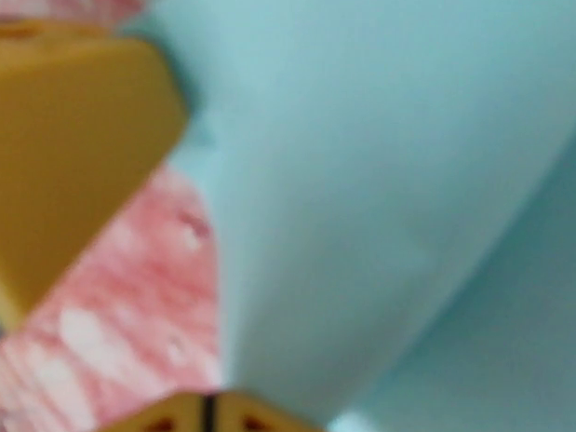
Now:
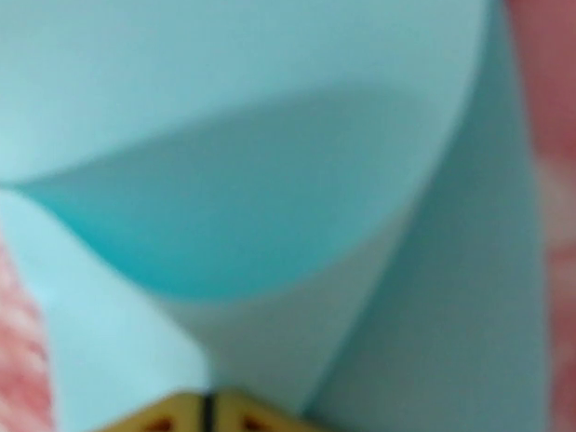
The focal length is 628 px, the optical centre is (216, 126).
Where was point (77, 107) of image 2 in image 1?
out of view
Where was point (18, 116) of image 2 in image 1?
out of view
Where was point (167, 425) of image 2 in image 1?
on the gripper
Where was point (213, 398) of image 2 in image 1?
on the gripper
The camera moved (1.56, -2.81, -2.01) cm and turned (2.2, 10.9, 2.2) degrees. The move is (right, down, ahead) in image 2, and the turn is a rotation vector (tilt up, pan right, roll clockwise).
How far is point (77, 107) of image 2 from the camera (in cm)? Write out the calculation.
Same point in image 1: out of view, so can't triangulate
Depth by eye ≈ 9.5 cm
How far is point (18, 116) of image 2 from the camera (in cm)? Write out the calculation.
Same point in image 1: out of view, so can't triangulate
Depth by eye ≈ 10.6 cm
